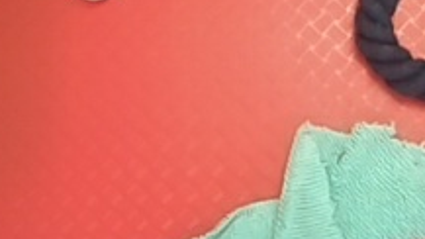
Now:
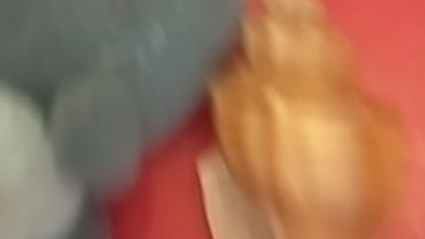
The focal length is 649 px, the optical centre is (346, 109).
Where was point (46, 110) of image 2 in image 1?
out of view
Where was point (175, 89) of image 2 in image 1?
out of view
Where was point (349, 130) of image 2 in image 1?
out of view
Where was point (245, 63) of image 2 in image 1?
out of view
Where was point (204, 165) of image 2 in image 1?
out of view
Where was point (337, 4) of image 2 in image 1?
out of view
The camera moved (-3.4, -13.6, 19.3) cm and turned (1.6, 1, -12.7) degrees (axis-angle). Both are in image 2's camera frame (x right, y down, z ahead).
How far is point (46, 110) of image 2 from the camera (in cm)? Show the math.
Same point in image 1: out of view, so can't triangulate
Depth by eye ≈ 8.7 cm
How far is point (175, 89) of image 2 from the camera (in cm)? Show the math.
Same point in image 1: out of view, so can't triangulate
Depth by eye ≈ 9.2 cm
